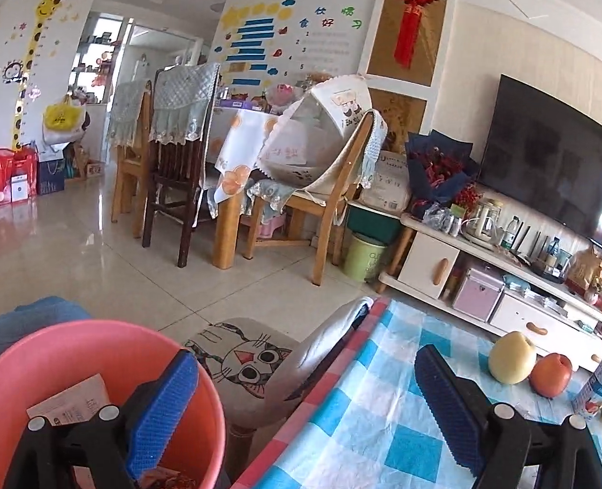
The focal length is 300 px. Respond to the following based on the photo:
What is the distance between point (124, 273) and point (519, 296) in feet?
6.383

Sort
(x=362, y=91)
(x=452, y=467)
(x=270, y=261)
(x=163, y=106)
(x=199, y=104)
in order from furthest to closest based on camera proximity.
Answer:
(x=270, y=261)
(x=362, y=91)
(x=163, y=106)
(x=199, y=104)
(x=452, y=467)

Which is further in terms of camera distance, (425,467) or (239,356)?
(239,356)

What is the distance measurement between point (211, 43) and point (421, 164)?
2.254 meters

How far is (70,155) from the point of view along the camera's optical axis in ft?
7.343

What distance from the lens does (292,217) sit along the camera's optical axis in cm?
203.8

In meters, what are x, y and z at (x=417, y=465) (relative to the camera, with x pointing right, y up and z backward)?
(0.107, -0.201, -0.197)

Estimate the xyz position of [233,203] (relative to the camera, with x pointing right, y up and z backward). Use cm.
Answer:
(-31.5, 19.6, -134.0)

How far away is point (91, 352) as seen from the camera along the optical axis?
8.41 inches

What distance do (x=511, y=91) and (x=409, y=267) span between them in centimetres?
122.3

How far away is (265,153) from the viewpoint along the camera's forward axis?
1375 millimetres

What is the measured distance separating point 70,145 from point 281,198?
2.519m

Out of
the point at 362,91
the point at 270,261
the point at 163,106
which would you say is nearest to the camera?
the point at 163,106

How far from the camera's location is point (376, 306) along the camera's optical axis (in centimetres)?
48.2

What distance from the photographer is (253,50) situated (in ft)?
6.641

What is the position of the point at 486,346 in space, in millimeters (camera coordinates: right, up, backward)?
(335, -175, -427)

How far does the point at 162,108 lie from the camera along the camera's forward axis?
3.665ft

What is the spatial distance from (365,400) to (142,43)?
5.321 meters

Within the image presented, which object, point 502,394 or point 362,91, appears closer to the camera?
point 502,394

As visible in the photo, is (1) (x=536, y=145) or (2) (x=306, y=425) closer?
(2) (x=306, y=425)

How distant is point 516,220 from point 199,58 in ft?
15.663

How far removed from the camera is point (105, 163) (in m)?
2.870

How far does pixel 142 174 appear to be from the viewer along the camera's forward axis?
4.653 ft
